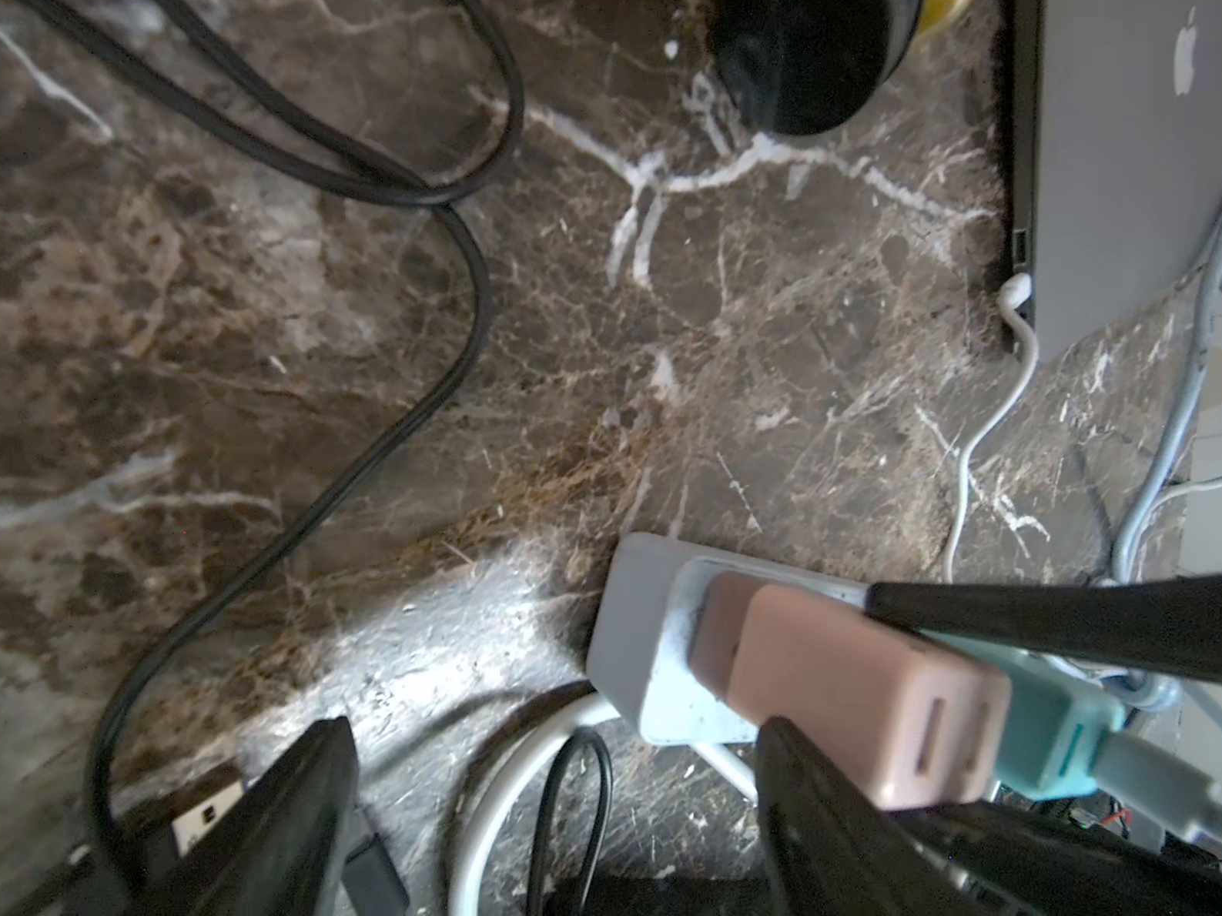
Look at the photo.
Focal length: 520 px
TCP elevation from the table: 0.036 m
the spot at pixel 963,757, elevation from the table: 0.074 m
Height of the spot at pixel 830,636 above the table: 0.058 m
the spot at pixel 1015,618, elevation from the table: 0.076 m
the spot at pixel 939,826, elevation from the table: 0.074 m
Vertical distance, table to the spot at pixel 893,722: 0.071 m
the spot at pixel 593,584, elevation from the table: 0.000 m
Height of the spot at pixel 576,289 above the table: 0.000 m
